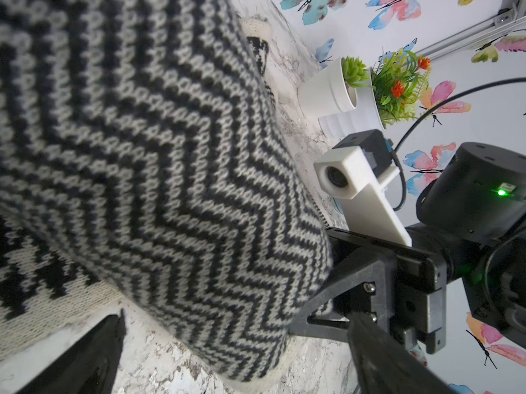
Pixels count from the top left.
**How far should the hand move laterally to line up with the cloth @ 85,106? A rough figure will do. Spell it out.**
Left by four centimetres.

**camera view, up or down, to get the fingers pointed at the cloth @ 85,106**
Up.

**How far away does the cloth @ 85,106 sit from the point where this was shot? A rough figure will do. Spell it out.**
Six centimetres.

